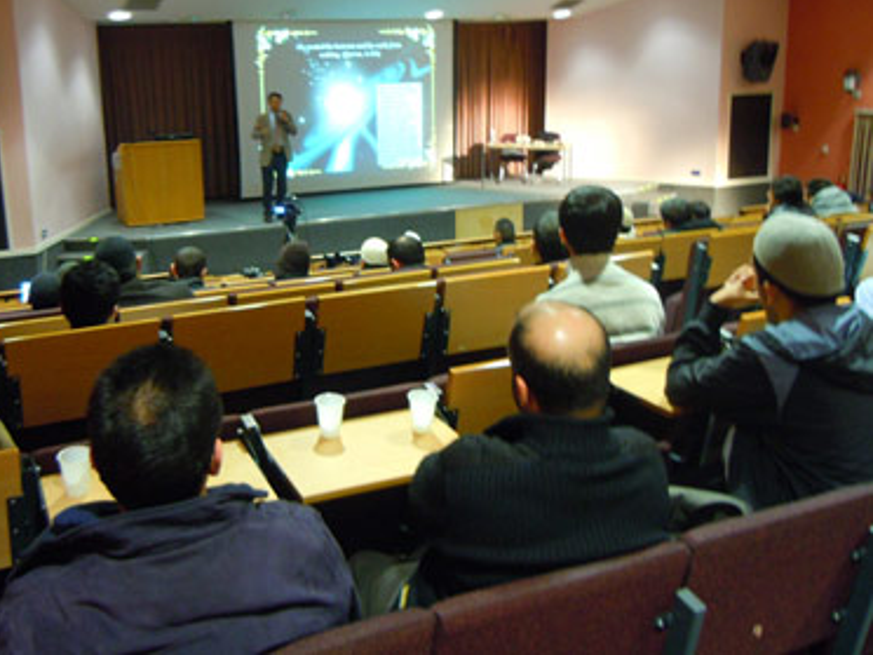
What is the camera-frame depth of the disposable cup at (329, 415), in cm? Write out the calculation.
Edges: (329, 392), (329, 438)
Physical size parallel to the image plane ≈ 13.1 cm
Size in pixels = 438 - 392 = 46 px
Focal length ≈ 790 px
Depth = focal length × physical size / size in pixels = 790 × 13.1 / 46 = 225.0 cm
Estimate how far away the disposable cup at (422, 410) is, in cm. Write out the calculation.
Edges: (421, 387), (425, 432)
Physical size parallel to the image plane ≈ 13.1 cm
Size in pixels = √((425 - 421)² + (432 - 387)²) = 45 px
Depth = focal length × physical size / size in pixels = 790 × 13.1 / 45 = 230.0 cm
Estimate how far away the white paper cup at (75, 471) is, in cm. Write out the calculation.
Edges: (71, 445), (76, 498)
Physical size parallel to the image plane ≈ 13.5 cm
Size in pixels = √((76 - 71)² + (498 - 445)²) = 53 px
Depth = focal length × physical size / size in pixels = 790 × 13.5 / 53 = 201.2 cm
